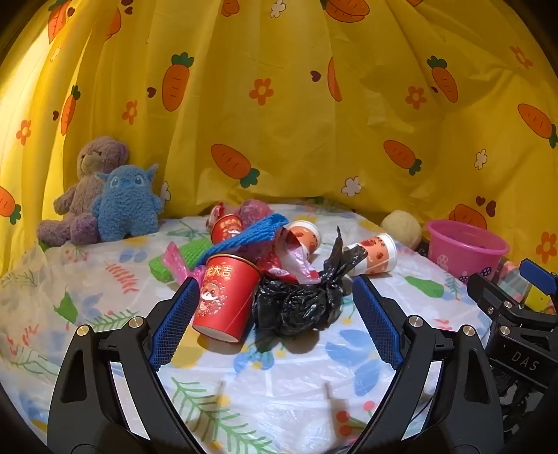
### For this image, determine the depth of the point at x=199, y=65. Give it in cm.
39.3 cm

### Which of these two is further from the camera: the point at x=143, y=337, the point at x=316, y=369?
the point at x=316, y=369

### What's the range from the camera to the point at x=115, y=112? Give it in cm.
48.2 cm

### Does the point at x=257, y=165 or the point at x=196, y=71 sit farther from the camera?
the point at x=257, y=165

### Less than 31 cm from the camera: is that where the point at x=372, y=121 is? (yes/no)
no

